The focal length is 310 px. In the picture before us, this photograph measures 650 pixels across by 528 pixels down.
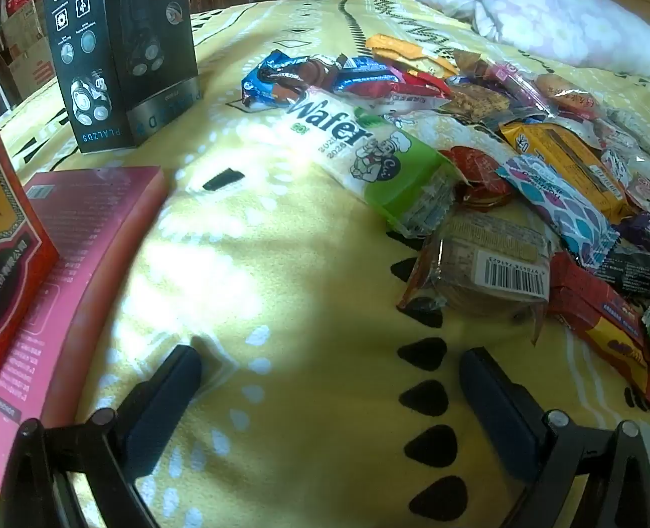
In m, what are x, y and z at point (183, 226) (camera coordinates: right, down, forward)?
(-0.065, -0.017, 0.131)

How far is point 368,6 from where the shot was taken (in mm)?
618

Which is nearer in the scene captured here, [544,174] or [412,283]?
[412,283]

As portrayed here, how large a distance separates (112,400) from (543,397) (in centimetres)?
15.1

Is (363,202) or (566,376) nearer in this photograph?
(566,376)

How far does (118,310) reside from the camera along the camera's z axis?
0.105 meters

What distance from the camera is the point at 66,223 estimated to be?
0.113 metres

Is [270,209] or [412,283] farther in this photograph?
[270,209]

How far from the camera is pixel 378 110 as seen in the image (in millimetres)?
163

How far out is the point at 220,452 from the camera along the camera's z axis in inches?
2.94

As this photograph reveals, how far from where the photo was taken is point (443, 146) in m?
0.144

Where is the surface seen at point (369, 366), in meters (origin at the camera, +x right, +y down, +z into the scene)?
(0.014, 0.032, 0.093)

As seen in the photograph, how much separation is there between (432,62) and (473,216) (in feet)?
0.563

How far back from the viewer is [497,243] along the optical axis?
103 millimetres

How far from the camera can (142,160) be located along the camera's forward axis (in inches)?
6.56

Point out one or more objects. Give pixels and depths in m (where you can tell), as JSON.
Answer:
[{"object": "yellow patterned bedspread", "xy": [280, 300], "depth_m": 0.107}, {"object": "pink flat box", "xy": [54, 290]}, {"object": "black shaver box", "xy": [124, 44], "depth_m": 0.130}, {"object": "barcode", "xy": [485, 265], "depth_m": 0.098}]

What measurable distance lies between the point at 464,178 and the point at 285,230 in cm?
8.1
